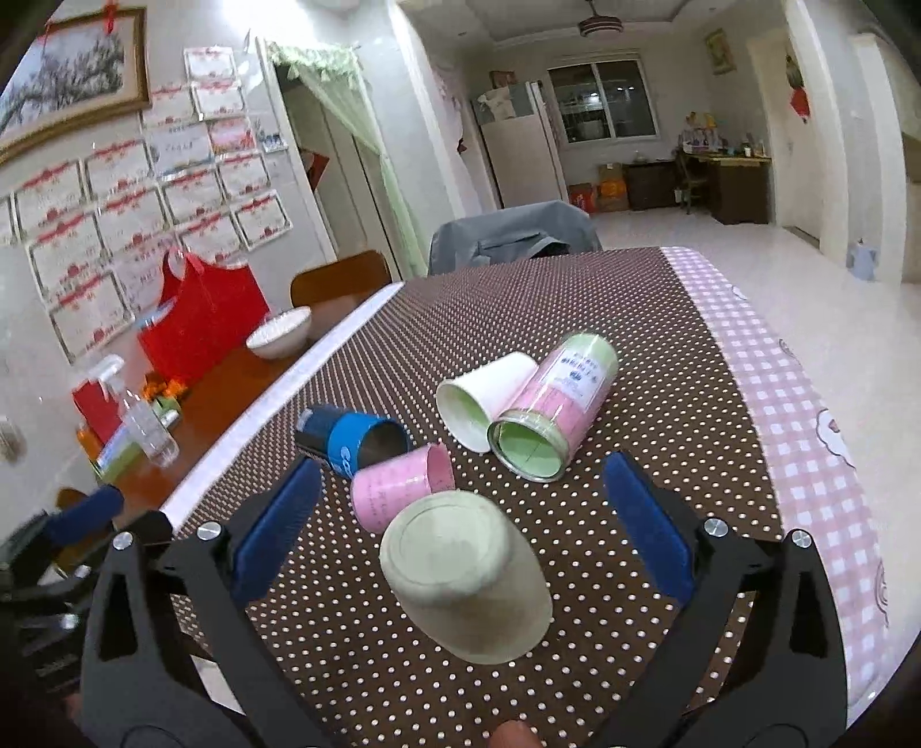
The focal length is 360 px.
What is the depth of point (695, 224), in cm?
291.4
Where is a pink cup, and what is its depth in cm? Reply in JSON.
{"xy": [396, 486], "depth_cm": 23.6}
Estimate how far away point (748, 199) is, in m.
2.488
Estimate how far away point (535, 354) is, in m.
0.429
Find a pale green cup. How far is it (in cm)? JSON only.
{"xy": [467, 581], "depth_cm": 11.6}
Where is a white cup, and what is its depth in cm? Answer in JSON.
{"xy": [483, 393], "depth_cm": 28.8}
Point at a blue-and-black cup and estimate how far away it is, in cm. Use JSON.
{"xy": [351, 441], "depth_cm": 28.0}
